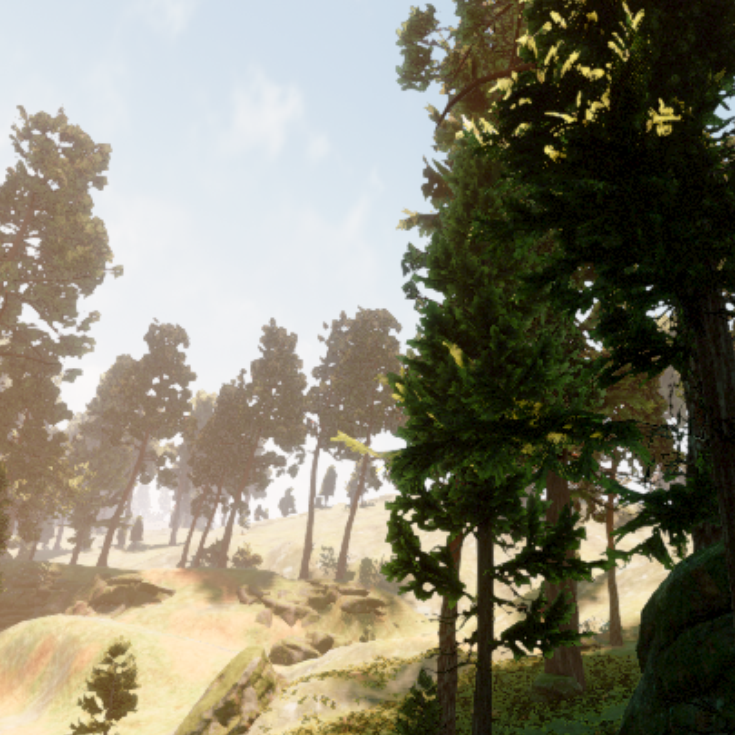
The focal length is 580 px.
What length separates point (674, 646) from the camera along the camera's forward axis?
45.3ft

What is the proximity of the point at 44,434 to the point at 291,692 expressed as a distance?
44.5 meters

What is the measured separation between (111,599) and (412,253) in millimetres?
49374

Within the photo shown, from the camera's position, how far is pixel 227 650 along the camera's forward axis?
48.8 m

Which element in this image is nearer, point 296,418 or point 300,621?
point 300,621

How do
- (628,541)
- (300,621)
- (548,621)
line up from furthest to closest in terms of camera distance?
(628,541) > (300,621) > (548,621)

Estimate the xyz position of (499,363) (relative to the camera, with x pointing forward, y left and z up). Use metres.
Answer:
(19.66, -4.65, 0.07)

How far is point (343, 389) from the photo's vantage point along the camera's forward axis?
75.0 m

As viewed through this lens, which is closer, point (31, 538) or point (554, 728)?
point (554, 728)

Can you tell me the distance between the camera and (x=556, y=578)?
16.1 m

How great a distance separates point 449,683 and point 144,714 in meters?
25.1

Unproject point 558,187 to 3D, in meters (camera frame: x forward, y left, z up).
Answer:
(7.39, -2.49, 2.29)

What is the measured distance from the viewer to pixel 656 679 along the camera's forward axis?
564 inches

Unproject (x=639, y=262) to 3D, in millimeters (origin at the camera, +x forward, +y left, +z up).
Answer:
(7523, -3685, 1397)

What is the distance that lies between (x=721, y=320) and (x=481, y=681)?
13870mm

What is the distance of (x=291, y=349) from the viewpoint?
242 feet

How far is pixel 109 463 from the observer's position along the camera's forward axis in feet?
271

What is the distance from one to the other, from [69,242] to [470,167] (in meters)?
57.2

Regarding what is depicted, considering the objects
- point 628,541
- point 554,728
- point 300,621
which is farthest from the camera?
point 628,541

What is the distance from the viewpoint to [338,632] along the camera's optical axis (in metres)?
56.2

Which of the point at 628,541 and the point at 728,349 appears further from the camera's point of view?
the point at 628,541

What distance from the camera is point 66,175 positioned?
68.7 m

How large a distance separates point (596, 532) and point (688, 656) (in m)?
68.0
